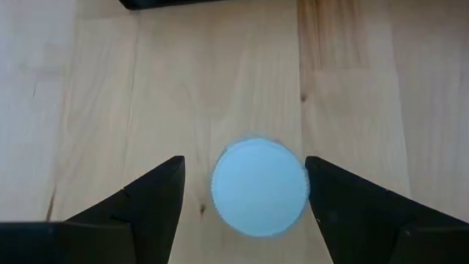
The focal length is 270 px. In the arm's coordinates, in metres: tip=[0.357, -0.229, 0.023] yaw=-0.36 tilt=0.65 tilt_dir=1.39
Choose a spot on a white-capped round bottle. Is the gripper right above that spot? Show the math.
White-capped round bottle: pixel (260, 187)
Spot straight below the gripper: (245, 169)
Gap right in the picture ~ 0.006 m
Gap up in the picture ~ -0.010 m
Picture right, in the arm's axes = (cos(yaw), sin(yaw)) = (cos(-0.36), sin(-0.36)) = (0.936, -0.352)
Picture up, in the arm's axes = (-sin(yaw), cos(yaw)) = (0.352, 0.936)
Move = gap right * picture right + gap up * picture up = 0.006 * (0.936, -0.352) + (-0.010) * (0.352, 0.936) = (0.002, -0.011) m
Target = tip + move = (0.357, -0.229) + (0.002, -0.011) = (0.359, -0.240) m
Length of the move = sqrt(0.002**2 + (-0.011)**2) = 0.011 m
Lined up (within 0.02 m)? 0.011 < 0.02, so yes
